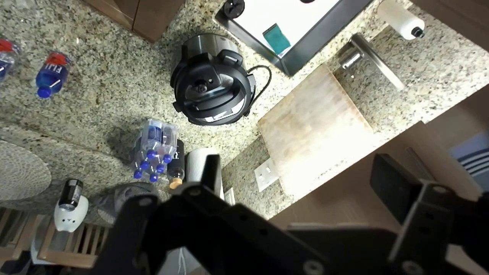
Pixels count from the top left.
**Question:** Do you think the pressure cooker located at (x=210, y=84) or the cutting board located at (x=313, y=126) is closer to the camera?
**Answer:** The pressure cooker sits closer.

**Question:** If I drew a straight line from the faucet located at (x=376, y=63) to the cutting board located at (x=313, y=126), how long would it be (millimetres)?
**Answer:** 344 millimetres or so.

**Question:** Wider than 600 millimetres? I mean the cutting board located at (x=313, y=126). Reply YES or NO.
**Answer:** NO

